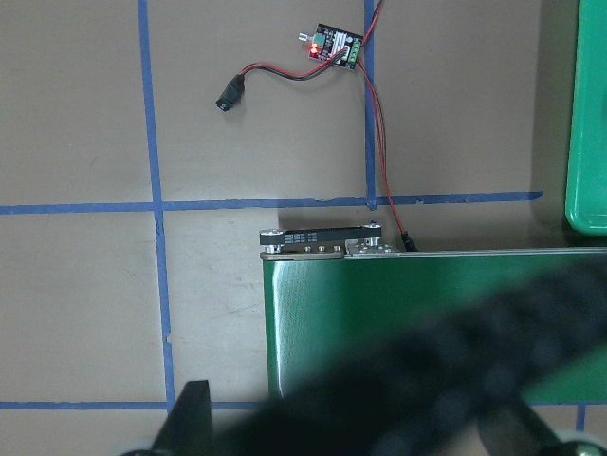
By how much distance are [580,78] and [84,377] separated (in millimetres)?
641

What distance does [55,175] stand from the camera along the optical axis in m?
0.497

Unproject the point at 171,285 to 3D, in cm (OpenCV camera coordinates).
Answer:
(-15.6, 6.4, 50.8)

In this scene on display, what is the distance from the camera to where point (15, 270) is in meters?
0.513

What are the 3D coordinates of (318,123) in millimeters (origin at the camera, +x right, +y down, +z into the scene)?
(13, -115, 478)

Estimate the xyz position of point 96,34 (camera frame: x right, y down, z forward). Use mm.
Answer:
(-227, -211, 474)

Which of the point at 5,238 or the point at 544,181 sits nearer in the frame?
the point at 544,181

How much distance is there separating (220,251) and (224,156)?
10.7cm

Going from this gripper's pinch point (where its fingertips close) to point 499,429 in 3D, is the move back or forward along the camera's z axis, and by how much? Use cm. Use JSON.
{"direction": "back", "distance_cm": 3.2}

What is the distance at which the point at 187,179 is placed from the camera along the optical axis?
49.1 centimetres

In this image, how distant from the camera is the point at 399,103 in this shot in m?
0.472

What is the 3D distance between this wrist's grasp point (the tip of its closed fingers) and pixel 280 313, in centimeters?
27.4

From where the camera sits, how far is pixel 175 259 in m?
0.504

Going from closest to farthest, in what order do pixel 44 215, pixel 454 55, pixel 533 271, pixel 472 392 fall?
1. pixel 472 392
2. pixel 533 271
3. pixel 454 55
4. pixel 44 215

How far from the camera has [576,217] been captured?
458 millimetres

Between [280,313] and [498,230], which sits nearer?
[280,313]

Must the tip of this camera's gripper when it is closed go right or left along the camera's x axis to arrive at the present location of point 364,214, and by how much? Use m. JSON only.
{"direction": "right", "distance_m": 0.053}

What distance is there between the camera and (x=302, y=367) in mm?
435

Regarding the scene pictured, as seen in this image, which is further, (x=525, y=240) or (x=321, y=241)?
(x=525, y=240)

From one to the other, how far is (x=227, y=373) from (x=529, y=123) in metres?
0.439

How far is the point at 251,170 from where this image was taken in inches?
19.17

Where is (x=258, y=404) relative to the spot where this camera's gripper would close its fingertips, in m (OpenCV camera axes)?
(-0.069, 0.150, 0.363)

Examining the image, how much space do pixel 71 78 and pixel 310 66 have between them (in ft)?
0.861

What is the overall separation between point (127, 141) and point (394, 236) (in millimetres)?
314

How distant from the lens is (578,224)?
459 millimetres

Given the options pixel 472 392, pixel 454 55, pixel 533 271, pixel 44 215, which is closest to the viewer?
pixel 472 392

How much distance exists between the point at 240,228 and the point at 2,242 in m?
0.280
